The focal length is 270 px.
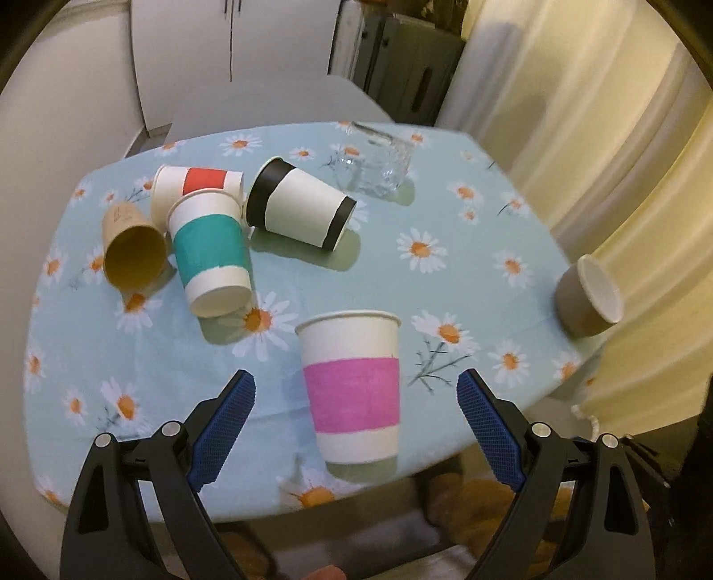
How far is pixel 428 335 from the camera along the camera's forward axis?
0.245m

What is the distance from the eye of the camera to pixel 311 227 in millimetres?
233

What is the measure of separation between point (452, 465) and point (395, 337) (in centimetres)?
50.4

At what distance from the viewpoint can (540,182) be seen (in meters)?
0.731

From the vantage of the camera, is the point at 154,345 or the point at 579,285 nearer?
the point at 154,345

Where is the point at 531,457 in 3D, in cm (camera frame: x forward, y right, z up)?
(6.0, 5.2, -4.8)

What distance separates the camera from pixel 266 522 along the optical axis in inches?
16.65

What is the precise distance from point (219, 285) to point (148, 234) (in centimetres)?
11.7

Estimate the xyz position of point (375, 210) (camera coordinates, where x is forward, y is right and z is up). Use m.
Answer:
(0.312, 0.021, 0.103)

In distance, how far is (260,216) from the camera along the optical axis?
0.230 metres

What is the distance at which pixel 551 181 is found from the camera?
687 mm

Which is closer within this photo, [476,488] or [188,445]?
[188,445]

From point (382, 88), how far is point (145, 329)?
1091 millimetres

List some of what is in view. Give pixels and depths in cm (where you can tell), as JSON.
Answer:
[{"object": "red-banded cup", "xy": [201, 183], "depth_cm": 21.3}, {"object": "black-rimmed cup", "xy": [303, 210], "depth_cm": 22.6}, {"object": "clear glass", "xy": [377, 167]}, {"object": "pink band", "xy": [354, 386]}, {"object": "teal-banded cup", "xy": [212, 257], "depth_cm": 18.1}, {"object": "brown cup", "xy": [132, 254], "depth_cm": 19.5}]

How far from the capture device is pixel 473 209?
0.354 m

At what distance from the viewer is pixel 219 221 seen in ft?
0.632

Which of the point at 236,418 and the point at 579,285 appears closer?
the point at 236,418

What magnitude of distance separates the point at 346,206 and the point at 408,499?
0.618m
